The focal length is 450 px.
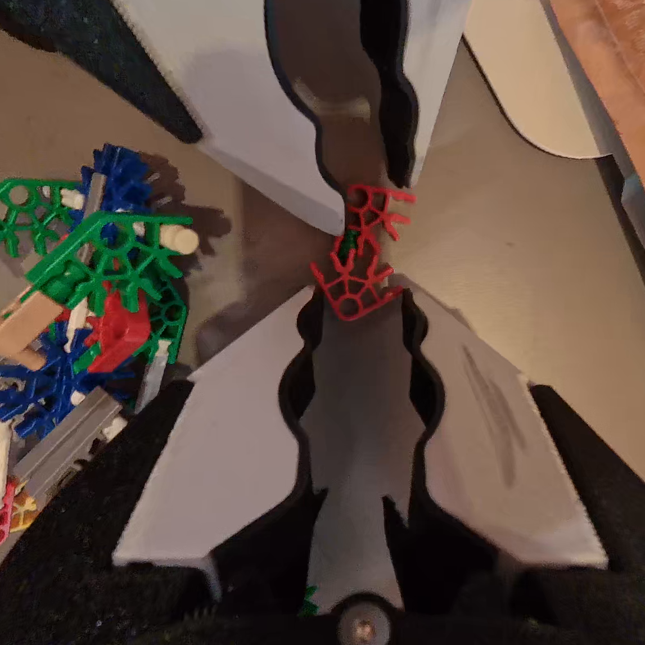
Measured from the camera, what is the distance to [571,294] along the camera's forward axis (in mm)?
150

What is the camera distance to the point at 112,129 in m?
0.169

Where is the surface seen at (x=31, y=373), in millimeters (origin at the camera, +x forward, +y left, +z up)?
(138, 81, -15)

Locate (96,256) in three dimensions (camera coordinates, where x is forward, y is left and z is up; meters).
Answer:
(0.111, 0.051, 0.014)

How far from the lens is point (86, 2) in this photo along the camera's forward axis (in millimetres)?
72

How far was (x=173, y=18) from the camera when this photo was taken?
0.256ft

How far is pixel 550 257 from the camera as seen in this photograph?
15.0 cm

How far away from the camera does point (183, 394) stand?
9.4cm

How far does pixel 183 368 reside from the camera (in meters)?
0.173

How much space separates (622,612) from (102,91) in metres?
0.198

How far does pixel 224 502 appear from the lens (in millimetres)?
71

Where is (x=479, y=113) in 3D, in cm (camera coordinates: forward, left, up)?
(14.9, -5.4, 6.9)

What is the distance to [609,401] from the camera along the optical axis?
0.494ft
